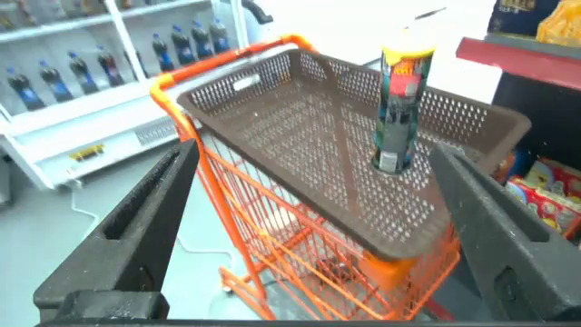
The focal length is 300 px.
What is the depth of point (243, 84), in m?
0.703
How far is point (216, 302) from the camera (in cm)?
111.3
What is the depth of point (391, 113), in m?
0.430
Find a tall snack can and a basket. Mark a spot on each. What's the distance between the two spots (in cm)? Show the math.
Tall snack can: at (406, 55), depth ≈ 37.2 cm
Basket: at (315, 205), depth ≈ 36.1 cm
Gap in the image plane ≈ 21.7 cm
Depth gap = 37.2 − 36.1 = 1.1 cm
Distance = √(gap in the image plane² + depth gap²) = √(21.7² + 1.1²) = 21.7 cm
